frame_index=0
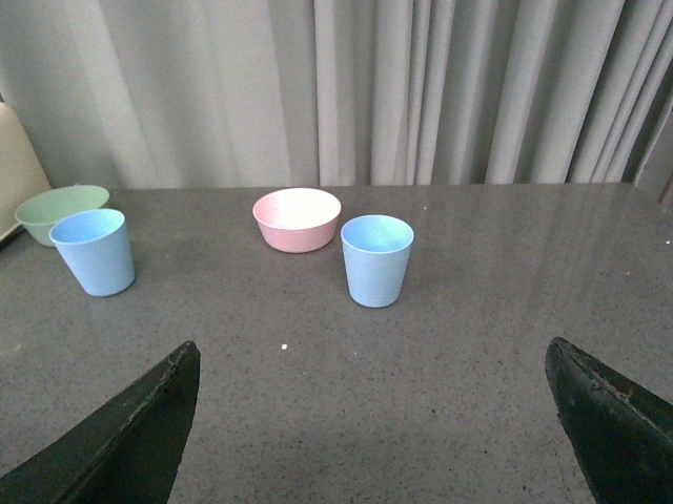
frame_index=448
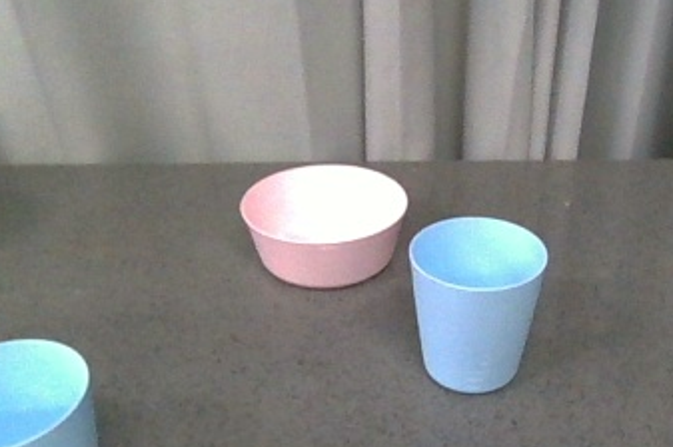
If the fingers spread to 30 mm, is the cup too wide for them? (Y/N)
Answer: Y.
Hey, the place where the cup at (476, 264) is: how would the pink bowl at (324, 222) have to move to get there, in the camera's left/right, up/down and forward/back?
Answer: 104 mm right; 38 mm down; 146 mm back.
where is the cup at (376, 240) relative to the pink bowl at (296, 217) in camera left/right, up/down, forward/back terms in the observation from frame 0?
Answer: 108 mm right; 40 mm down; 146 mm back.
